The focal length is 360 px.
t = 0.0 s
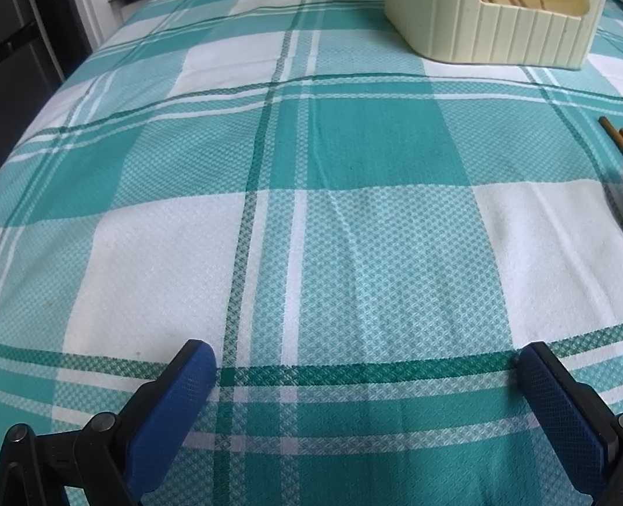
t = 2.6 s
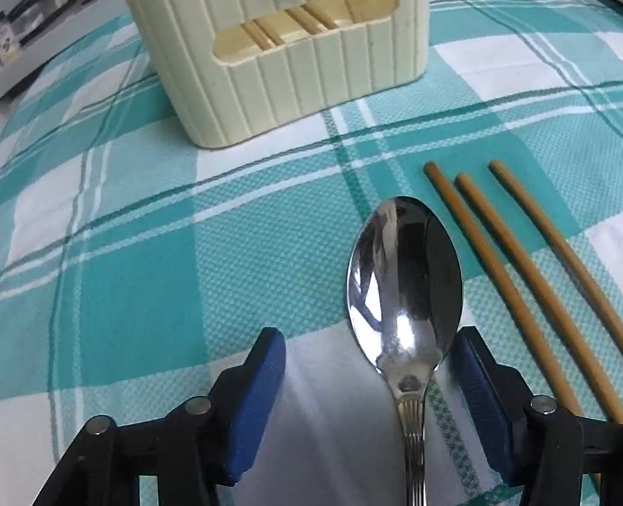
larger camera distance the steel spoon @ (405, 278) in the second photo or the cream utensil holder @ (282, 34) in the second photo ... The cream utensil holder.
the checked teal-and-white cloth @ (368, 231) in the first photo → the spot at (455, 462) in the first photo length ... 87 millimetres.
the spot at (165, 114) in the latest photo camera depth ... 229 millimetres.
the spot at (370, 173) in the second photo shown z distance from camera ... 161 millimetres.
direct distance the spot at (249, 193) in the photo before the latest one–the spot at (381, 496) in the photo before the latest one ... 125 millimetres.
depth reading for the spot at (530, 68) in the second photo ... 188 millimetres.
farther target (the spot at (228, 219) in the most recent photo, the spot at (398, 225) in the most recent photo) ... The spot at (228, 219) in the most recent photo.
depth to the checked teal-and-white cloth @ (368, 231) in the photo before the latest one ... 134 millimetres.
